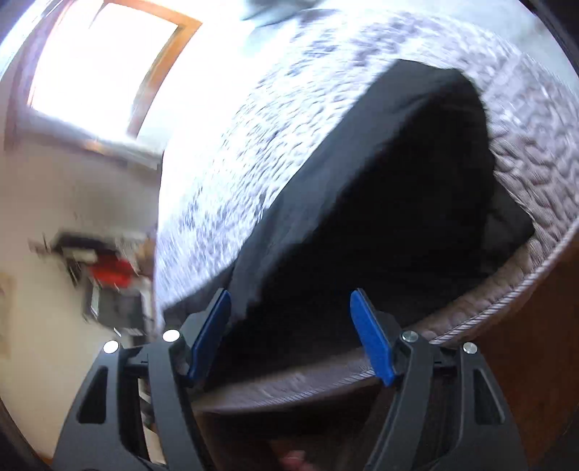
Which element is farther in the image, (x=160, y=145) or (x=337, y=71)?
(x=160, y=145)

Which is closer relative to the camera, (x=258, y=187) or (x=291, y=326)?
(x=291, y=326)

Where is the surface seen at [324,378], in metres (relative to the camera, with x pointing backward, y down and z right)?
(-0.210, 0.150, 0.037)

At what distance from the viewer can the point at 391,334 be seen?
76mm

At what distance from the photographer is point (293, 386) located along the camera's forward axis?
0.764 ft

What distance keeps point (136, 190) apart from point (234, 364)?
2.85m

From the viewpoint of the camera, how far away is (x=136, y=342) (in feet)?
4.95

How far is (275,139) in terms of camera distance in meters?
0.39

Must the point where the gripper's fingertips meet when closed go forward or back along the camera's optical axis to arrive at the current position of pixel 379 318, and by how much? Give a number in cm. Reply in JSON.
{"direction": "back", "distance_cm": 4.3}

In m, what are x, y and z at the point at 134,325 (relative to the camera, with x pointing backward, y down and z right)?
(-1.588, 0.785, -1.444)

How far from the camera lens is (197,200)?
682 millimetres

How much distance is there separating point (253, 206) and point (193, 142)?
832 mm

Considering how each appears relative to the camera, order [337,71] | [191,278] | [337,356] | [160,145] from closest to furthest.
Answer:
[337,356] → [337,71] → [191,278] → [160,145]

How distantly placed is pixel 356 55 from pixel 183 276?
0.71 metres

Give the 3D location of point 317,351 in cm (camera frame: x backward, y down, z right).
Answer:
(-22.1, 12.1, 2.9)

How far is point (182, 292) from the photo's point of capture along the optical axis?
60.6cm

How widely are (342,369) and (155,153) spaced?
2.46 metres

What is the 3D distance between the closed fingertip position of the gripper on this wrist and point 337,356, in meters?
0.12

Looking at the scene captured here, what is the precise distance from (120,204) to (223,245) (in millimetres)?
2842

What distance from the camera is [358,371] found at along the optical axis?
0.19 m

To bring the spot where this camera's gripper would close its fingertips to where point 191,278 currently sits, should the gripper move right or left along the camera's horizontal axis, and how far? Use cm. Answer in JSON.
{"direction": "left", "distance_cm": 27.4}

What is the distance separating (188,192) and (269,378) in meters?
0.75

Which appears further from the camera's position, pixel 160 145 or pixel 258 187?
pixel 160 145

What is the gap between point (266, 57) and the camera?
641 millimetres

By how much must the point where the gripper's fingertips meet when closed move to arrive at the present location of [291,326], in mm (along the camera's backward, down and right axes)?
(-121, 65, -1)

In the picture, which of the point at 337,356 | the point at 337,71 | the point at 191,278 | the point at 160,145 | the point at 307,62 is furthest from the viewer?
the point at 160,145

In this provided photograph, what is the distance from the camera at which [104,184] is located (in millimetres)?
1995
